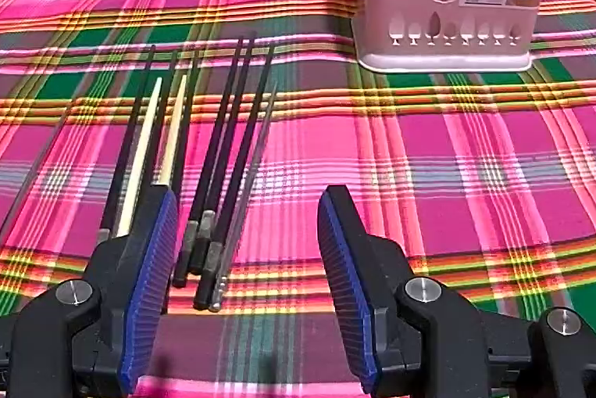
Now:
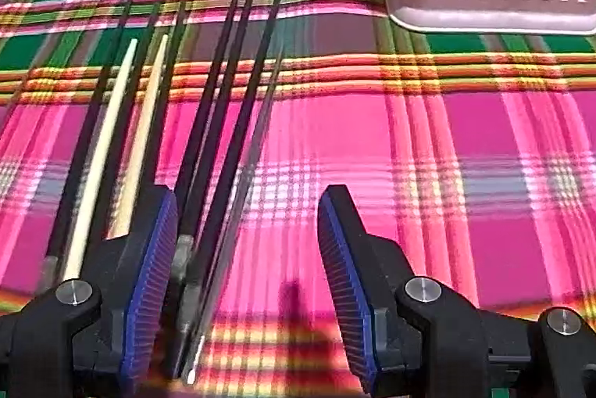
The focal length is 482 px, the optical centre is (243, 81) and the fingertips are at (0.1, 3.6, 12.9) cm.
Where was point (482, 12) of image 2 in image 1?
[431, 56]
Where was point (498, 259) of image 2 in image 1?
[439, 226]
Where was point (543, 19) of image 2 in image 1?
[481, 60]
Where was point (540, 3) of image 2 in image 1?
[477, 48]
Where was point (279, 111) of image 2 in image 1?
[275, 129]
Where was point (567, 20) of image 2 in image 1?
[501, 60]
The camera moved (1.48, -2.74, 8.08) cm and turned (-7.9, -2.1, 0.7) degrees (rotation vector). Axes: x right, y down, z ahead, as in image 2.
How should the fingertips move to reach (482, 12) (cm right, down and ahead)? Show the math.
Same point in image 1: (431, 56)
Lens distortion: too large to triangulate
Estimated depth ≈ 25.7 cm
Right of the camera ≈ 14.1 cm
Down from the camera ≈ -4.0 cm
From the fingertips = (right, down, depth) - fingertips = (14.1, -4.0, 25.7) - (0.1, 3.6, 12.9) = (14.0, -7.6, 12.8) cm
Between the fingers? no
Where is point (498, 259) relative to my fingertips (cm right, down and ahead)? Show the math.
Same point in image 1: (439, 226)
Lens distortion: too large to triangulate
Estimated depth ≈ 16.3 cm
Right of the camera ≈ 10.2 cm
Down from the camera ≈ 7.1 cm
From the fingertips = (right, down, depth) - fingertips = (10.2, 7.1, 16.3) - (0.1, 3.6, 12.9) = (10.1, 3.5, 3.4) cm
Between the fingers? no
